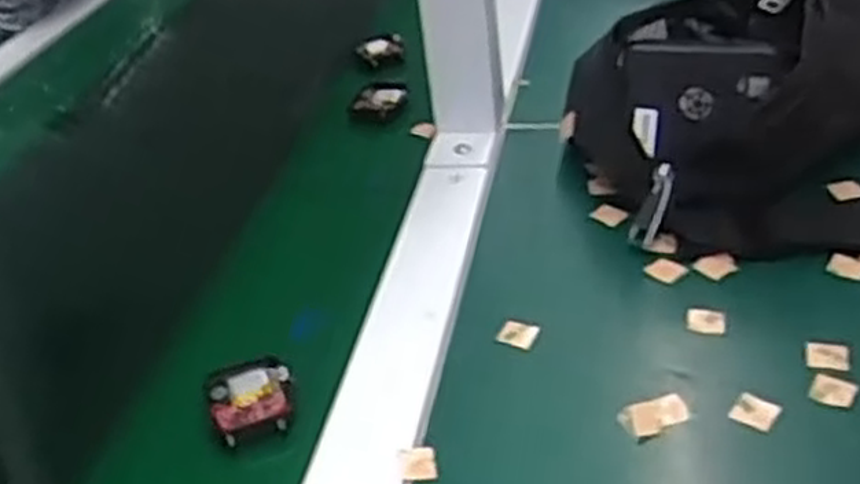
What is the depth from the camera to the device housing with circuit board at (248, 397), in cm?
44.7
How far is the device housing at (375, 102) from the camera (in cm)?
71.5
